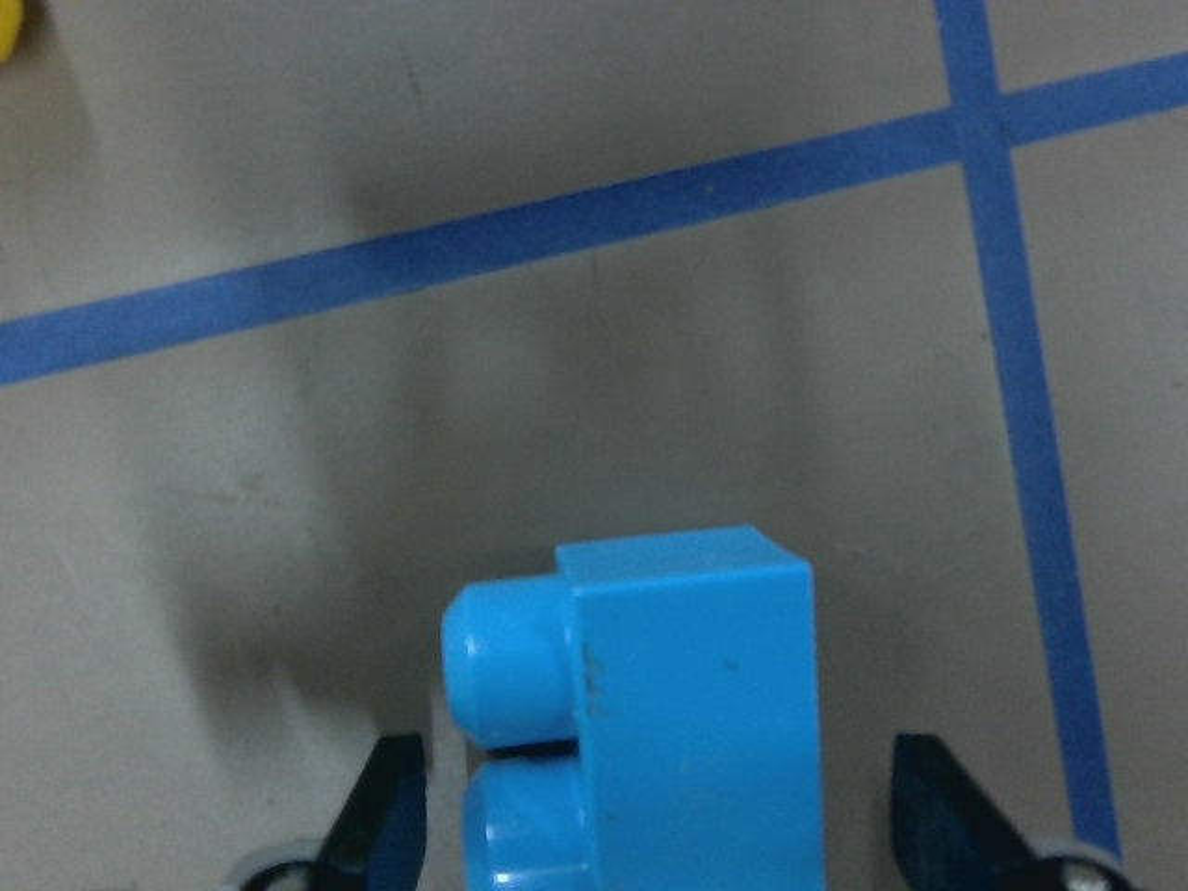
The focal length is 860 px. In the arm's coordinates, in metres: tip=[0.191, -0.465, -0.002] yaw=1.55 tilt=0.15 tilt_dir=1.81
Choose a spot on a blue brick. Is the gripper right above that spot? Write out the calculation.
Blue brick: pixel (652, 723)
Where the gripper would land: (665, 757)
Offset right in the image ≈ -0.008 m
Offset up in the image ≈ 0.018 m
Image right, in the arm's axes = (cos(yaw), sin(yaw)) = (cos(1.55), sin(1.55)) = (0.021, 1.000)
Image up, in the arm's axes = (-sin(yaw), cos(yaw)) = (-1.000, 0.021)
Move = offset right · image right + offset up · image up = -0.008 · (0.021, 1.000) + 0.018 · (-1.000, 0.021) = (-0.018, -0.008) m
New position = tip + move = (0.191, -0.465) + (-0.018, -0.008) = (0.173, -0.473) m
Length of the move = √((-0.018)² + (-0.008)²) = 0.01970 m
Lined up (within 0.02 m)? 0.01970 < 0.02, so yes
